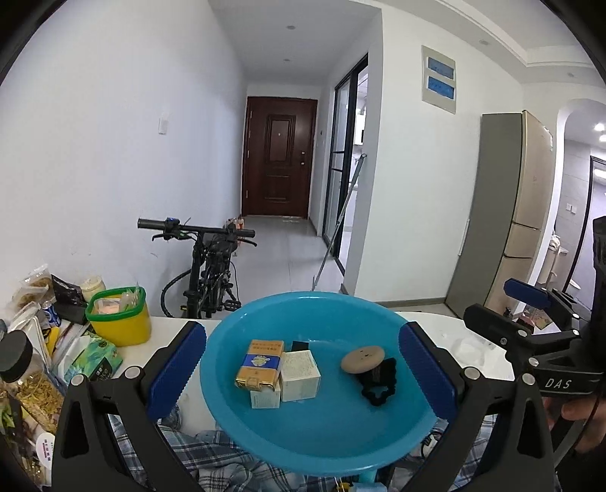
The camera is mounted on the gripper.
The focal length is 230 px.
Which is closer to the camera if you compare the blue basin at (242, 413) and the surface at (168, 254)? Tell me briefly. The blue basin at (242, 413) is the nearer one.
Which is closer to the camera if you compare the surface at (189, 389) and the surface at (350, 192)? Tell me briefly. The surface at (189, 389) is the nearer one.
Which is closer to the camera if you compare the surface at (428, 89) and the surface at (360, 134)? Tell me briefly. The surface at (428, 89) is the nearer one.
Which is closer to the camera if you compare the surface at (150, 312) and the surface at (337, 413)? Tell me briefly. The surface at (337, 413) is the nearer one.
